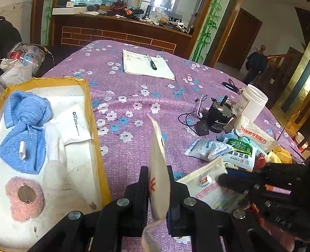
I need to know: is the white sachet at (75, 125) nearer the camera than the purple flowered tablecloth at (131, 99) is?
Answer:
yep
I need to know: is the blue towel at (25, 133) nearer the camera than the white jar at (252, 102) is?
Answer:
yep
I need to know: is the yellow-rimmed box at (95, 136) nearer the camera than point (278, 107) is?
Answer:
yep
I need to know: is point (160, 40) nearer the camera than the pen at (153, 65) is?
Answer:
nope
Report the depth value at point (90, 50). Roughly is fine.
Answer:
I'd say 52 cm.
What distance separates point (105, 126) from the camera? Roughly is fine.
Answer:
28 cm, roughly.
